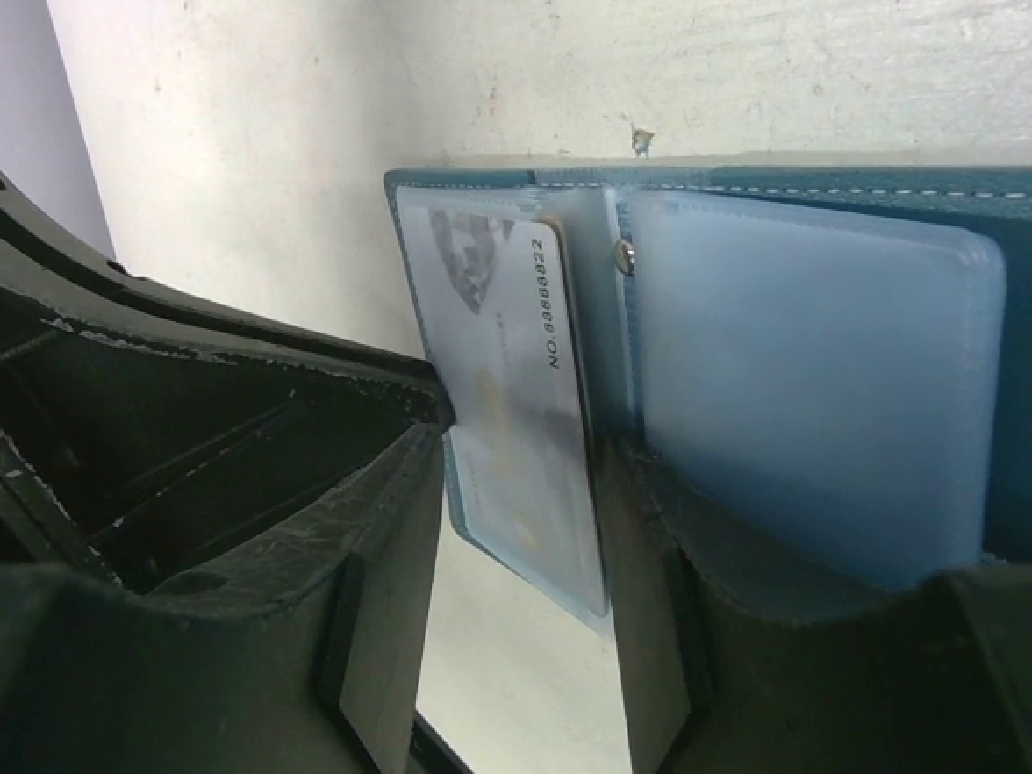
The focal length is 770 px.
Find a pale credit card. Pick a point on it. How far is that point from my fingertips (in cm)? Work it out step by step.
Where the fingertips would meet: pixel (519, 445), depth ≈ 14.9 cm
Pale credit card: pixel (481, 260), depth ≈ 15.9 cm
Ahead = object depth - fingertip depth = 15.9 - 14.9 = 1.0 cm
Right of the fingertips ≈ -0.8 cm
Down from the fingertips ≈ -3.7 cm
Straight-line distance = sqrt(ahead^2 + right^2 + down^2) = sqrt(1.0^2 + (-0.8)^2 + (-3.7)^2) = 3.9 cm
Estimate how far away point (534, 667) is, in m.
0.21
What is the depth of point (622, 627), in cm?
11.7
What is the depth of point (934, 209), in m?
0.09
